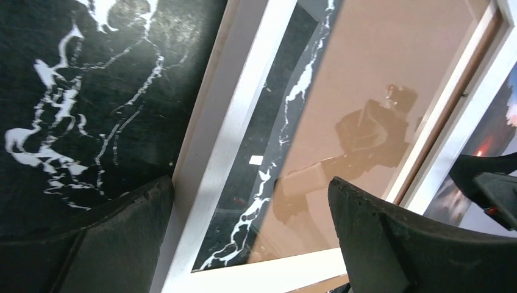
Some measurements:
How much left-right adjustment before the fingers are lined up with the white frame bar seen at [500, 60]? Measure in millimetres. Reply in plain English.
Looks like 297 mm to the right.

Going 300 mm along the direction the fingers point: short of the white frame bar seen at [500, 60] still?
no

